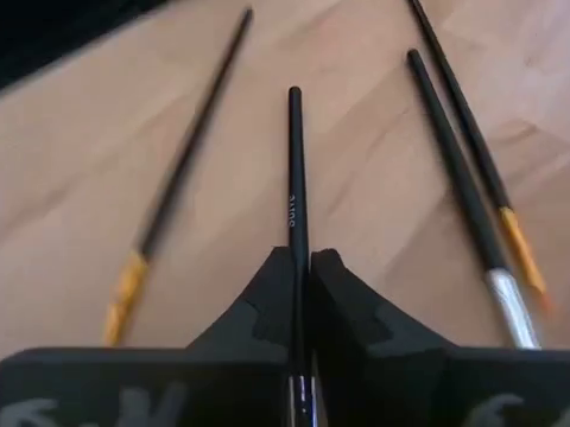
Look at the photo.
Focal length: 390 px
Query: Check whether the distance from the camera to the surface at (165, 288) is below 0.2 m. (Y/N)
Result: Y
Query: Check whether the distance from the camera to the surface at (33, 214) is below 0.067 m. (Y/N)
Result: N
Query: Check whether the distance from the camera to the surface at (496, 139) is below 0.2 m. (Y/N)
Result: Y
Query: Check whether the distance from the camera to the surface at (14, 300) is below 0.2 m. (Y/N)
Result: Y
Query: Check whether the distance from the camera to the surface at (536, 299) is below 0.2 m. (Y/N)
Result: Y
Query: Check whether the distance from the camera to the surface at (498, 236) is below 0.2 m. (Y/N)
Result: Y
